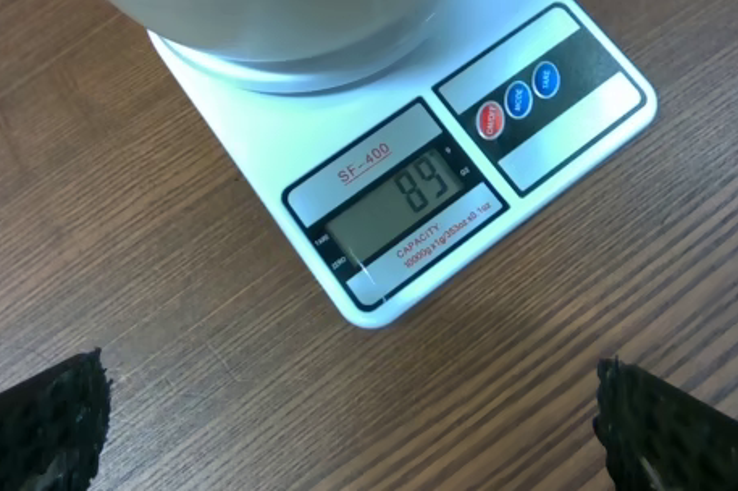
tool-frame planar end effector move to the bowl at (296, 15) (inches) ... left 0.7; up 2.2
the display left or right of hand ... right
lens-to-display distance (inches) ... 7.8
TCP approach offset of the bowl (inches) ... 3.2
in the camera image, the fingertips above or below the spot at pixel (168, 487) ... above
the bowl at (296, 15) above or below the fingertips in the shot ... above
